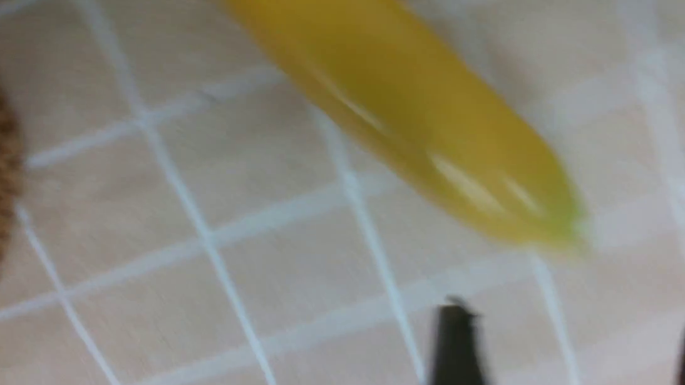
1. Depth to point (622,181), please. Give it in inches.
7.0 in
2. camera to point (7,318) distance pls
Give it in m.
0.181 m
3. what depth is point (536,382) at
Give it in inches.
7.5 in
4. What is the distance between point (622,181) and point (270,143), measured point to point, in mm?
111 mm
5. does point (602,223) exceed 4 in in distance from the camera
Yes
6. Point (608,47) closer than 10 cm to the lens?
No
